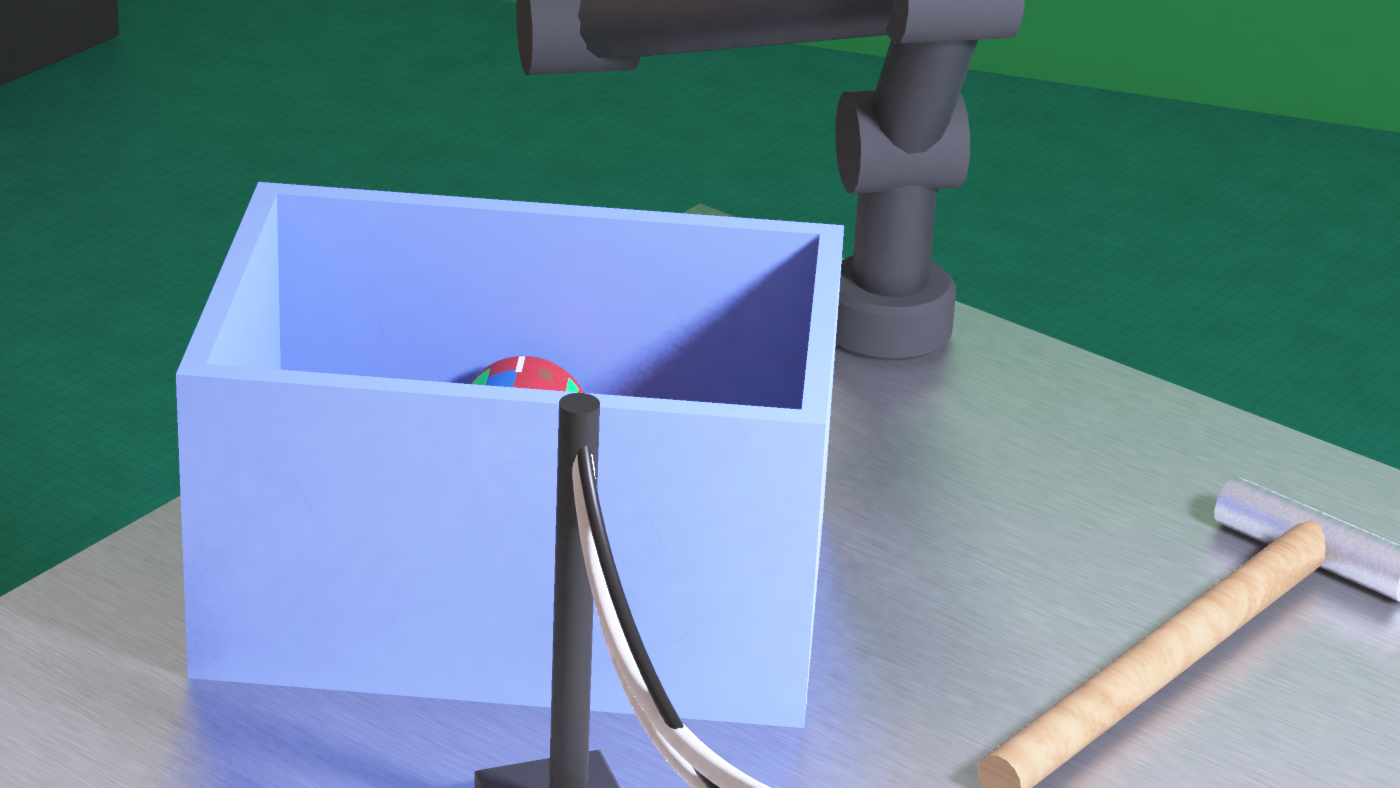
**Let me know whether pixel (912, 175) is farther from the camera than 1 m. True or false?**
true

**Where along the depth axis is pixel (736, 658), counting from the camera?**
1.62 m

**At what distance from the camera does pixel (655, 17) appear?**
1.90 m

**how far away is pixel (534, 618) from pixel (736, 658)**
0.10 m

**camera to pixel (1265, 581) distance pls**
1.73 m

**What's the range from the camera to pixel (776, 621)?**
1.61 m

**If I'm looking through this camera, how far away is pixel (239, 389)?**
1.57 m

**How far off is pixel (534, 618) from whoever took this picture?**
1.62 m

